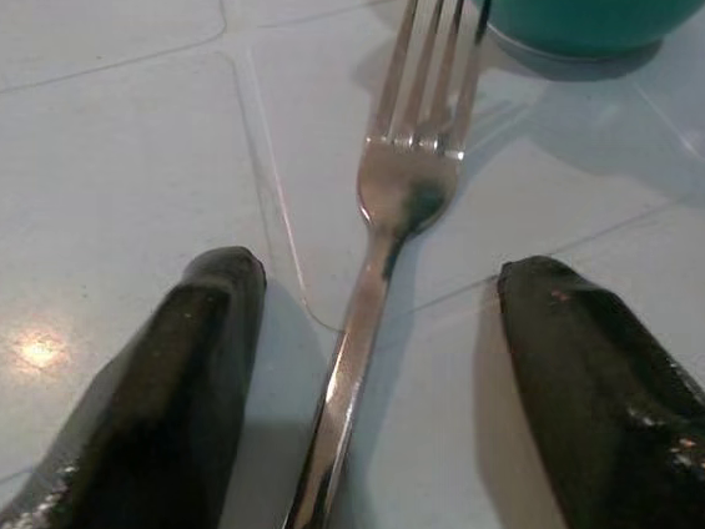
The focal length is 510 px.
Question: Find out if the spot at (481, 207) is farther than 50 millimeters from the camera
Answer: yes

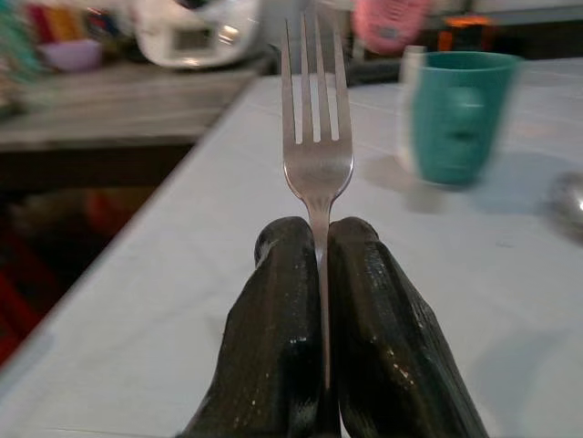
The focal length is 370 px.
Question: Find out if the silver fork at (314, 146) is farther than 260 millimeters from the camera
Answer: no

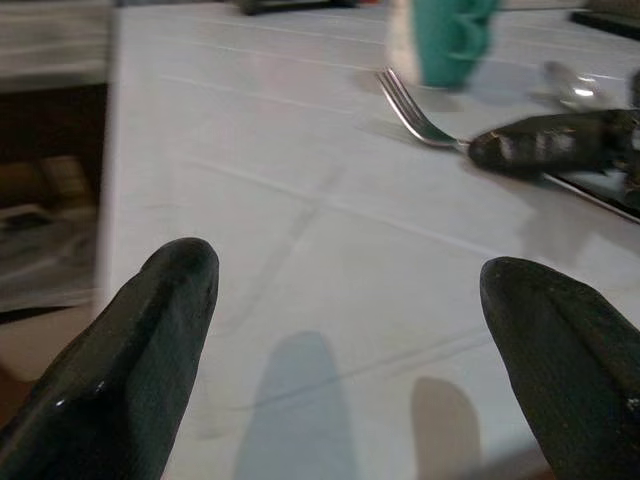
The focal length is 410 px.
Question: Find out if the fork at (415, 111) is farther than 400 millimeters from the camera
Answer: no

